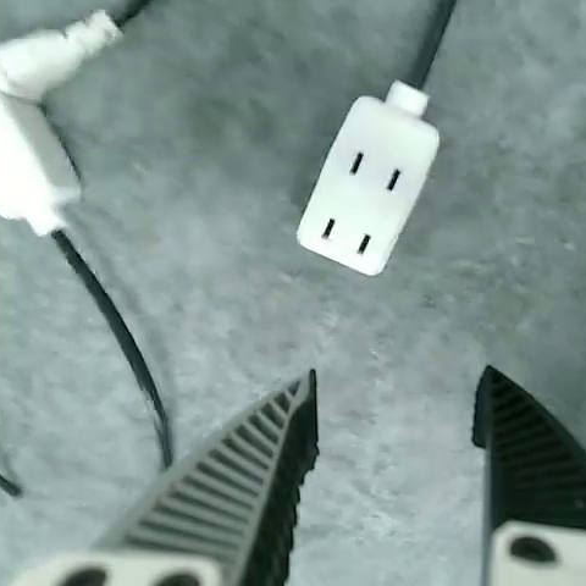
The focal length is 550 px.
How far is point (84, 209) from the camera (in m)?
0.198
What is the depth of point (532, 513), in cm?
8.3
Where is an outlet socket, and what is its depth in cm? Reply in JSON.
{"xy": [369, 202], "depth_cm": 17.1}
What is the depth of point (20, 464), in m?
0.232
